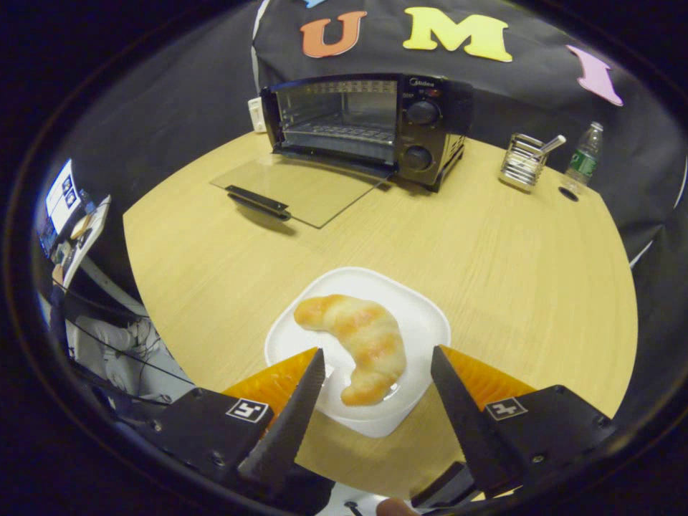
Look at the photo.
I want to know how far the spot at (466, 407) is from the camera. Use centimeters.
Depth: 7.0 centimeters.
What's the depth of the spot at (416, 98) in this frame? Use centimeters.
The spot at (416, 98) sits about 20.5 centimeters away.
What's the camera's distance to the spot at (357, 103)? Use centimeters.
I'd say 43.4 centimeters.
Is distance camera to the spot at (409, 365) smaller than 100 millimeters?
no
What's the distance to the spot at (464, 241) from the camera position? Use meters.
The camera is 0.247 meters from the spot at (464, 241).
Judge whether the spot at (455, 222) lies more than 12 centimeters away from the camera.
yes
